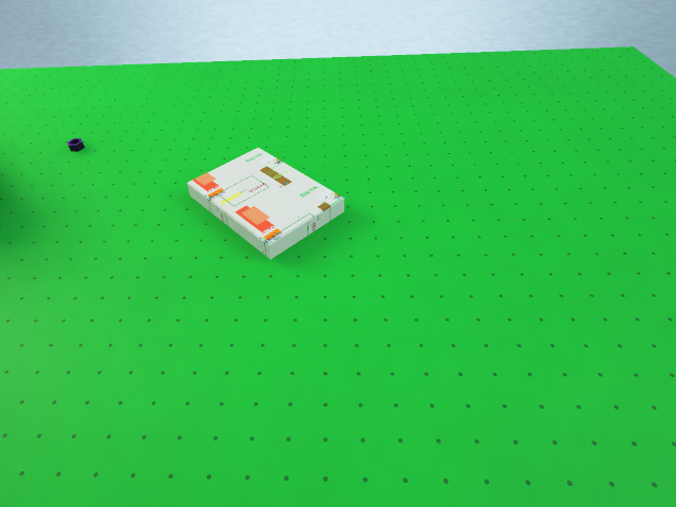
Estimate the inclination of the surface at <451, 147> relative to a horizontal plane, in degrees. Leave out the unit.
0
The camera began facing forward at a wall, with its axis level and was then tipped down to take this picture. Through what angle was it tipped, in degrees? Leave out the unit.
44
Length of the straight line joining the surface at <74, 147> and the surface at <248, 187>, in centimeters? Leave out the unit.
15
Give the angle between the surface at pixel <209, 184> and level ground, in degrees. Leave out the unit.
0
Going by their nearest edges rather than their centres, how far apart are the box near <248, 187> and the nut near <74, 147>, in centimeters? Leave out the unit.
11
